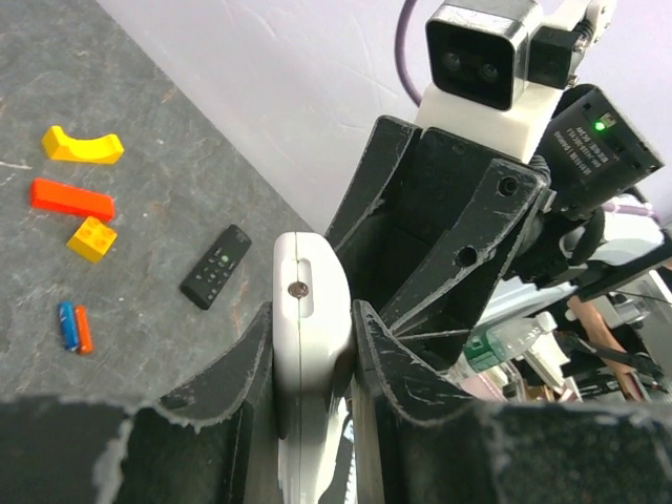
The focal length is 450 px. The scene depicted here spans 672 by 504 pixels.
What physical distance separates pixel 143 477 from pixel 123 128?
0.617 metres

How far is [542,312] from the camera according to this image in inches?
32.27

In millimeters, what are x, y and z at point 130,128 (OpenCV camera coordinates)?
(-269, -161, 584)

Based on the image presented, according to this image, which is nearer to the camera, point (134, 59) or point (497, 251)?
point (497, 251)

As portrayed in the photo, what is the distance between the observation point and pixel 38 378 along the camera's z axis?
1.126 ft

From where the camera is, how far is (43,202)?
1.367 feet

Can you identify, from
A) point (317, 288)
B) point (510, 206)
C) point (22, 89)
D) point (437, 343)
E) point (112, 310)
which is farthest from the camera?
point (22, 89)

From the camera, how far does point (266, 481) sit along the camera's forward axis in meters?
0.093

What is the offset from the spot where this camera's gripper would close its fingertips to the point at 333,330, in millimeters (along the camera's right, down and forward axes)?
(5, -1, -43)

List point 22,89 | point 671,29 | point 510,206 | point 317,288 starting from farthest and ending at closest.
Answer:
point 671,29 → point 22,89 → point 510,206 → point 317,288

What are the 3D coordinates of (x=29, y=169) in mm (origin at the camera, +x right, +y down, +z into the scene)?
(-301, -81, 434)

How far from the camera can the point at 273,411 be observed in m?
0.106

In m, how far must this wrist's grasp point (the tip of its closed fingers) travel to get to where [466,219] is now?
0.079

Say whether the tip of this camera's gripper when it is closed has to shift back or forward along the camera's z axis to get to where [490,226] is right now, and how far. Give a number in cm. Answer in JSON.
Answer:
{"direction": "forward", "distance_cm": 3.6}

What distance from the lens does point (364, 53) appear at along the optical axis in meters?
0.691

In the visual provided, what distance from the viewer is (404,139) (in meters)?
0.210

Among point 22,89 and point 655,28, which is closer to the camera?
point 22,89

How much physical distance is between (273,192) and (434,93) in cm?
58.1

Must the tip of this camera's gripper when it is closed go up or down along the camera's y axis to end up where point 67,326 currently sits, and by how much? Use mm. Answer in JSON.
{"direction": "down", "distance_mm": 44}

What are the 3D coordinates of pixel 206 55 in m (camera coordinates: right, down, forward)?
(-0.211, -0.319, 0.728)

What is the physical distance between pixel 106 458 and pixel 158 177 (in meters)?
0.590

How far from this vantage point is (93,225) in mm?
430

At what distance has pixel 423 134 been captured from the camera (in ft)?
0.709

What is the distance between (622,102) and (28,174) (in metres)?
0.769

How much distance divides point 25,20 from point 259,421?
0.662 metres

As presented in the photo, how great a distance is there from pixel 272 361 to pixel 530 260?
0.256 meters
